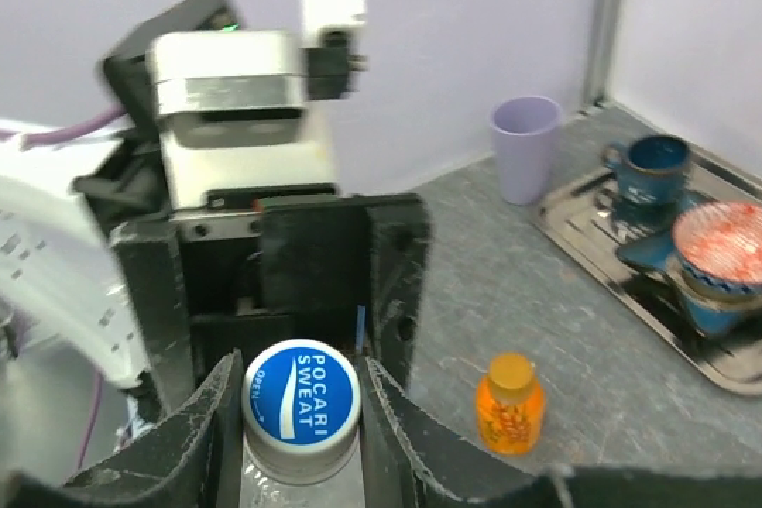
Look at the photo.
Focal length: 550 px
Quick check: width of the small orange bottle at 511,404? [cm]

Approximately 6.2 cm.

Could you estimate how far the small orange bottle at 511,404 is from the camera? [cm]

I'd estimate 49.4 cm.

